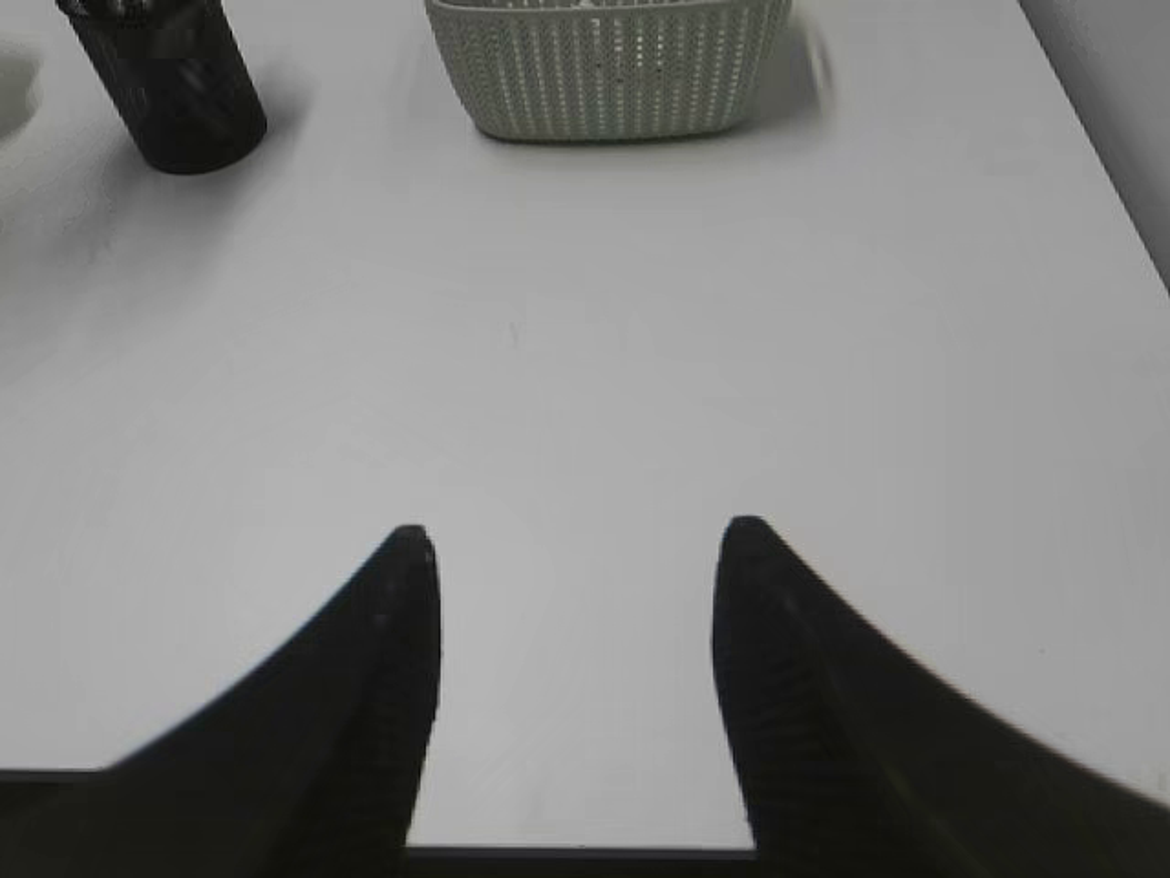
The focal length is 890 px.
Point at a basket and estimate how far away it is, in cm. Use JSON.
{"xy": [538, 68], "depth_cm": 46.4}
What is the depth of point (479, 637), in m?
0.334
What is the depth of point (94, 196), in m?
0.505
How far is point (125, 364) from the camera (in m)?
0.428
